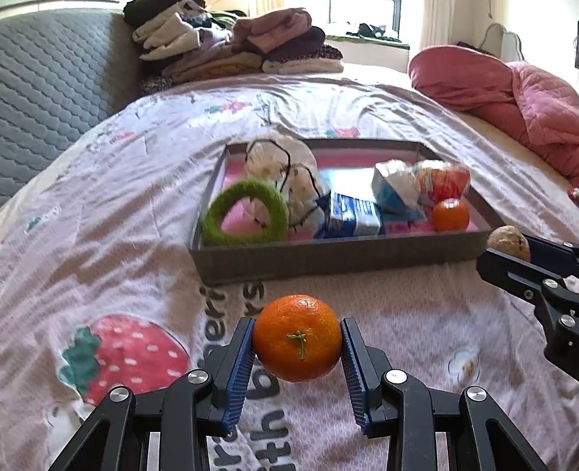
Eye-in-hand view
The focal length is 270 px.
Could you estimate how far the spot at (400,277) is from the camera (m)? No need to be exact. Answer in JSON.
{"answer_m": 0.21}

Could you estimate how far the spot at (334,117) is from the camera (m)? No need to be exact. Answer in JSON.
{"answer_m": 0.53}

Could you estimate how far the spot at (117,126) is from the camera (m)? No need to be exact. Answer in JSON.
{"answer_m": 0.58}

